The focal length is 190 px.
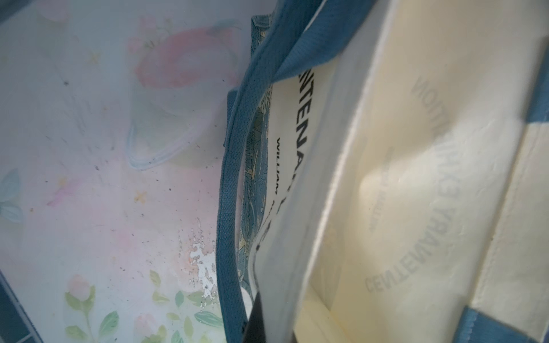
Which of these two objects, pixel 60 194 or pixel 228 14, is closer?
pixel 228 14

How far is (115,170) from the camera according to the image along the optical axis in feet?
1.06

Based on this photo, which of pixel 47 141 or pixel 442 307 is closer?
pixel 442 307

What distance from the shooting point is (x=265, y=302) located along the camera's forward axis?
79 millimetres

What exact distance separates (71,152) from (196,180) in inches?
8.40

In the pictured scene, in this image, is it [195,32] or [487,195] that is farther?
[195,32]

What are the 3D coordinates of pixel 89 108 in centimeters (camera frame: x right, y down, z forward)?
(-29.6, -11.4, 31.5)

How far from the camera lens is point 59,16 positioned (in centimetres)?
30.6

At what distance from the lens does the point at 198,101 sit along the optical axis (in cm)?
31.2

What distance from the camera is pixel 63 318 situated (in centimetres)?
34.3

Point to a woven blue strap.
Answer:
(229,207)

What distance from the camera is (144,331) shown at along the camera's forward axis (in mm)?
343

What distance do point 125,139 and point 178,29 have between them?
18.7cm

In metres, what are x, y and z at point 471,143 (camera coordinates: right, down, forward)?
(0.116, -0.021, 0.110)

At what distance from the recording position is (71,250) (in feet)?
1.09

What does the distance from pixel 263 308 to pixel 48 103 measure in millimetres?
464

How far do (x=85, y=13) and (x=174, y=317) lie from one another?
0.49m

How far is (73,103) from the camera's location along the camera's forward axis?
315mm
